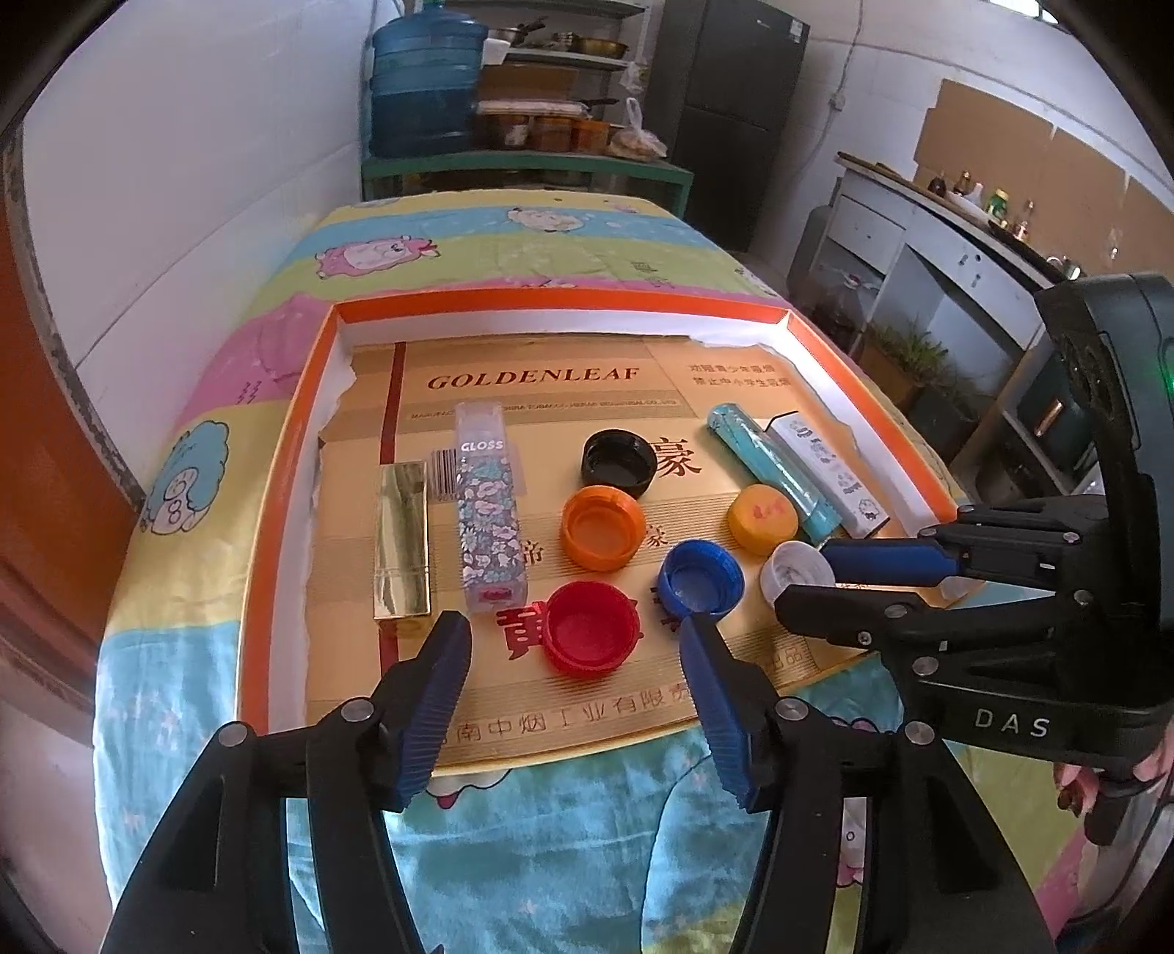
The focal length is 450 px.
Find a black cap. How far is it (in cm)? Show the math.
Position in the image: (617, 459)
Opposite edges: (583, 451), (654, 471)
Apparent size = √((654 − 583)² + (471 − 451)²) = 74 px
True size ≈ 3.0 cm
Depth = focal length × true size ÷ apparent size = 450 × 3.0 ÷ 74 = 18.2 cm
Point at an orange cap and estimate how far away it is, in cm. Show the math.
Position in the image: (601, 534)
Opposite edges: (591, 570), (612, 488)
Apparent size = √((612 − 591)² + (570 − 488)²) = 85 px
True size ≈ 3.2 cm
Depth = focal length × true size ÷ apparent size = 450 × 3.2 ÷ 85 = 16.9 cm
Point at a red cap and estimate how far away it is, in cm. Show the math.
Position in the image: (593, 624)
Opposite edges: (545, 625), (638, 633)
Apparent size = √((638 − 545)² + (633 − 625)²) = 93 px
True size ≈ 3.0 cm
Depth = focal length × true size ÷ apparent size = 450 × 3.0 ÷ 93 = 14.5 cm
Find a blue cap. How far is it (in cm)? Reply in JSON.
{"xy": [698, 577], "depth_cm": 16.1}
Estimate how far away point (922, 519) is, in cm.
19.5
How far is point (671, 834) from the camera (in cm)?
10.8
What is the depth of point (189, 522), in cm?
14.7
